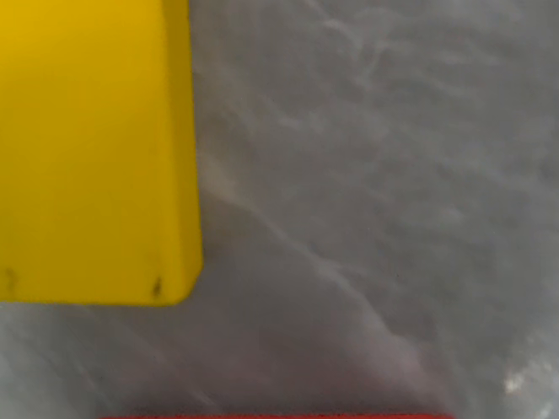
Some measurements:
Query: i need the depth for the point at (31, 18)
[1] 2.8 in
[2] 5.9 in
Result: 1
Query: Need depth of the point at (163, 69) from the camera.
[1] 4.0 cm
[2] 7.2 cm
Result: 2
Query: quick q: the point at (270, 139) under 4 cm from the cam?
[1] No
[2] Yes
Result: 1
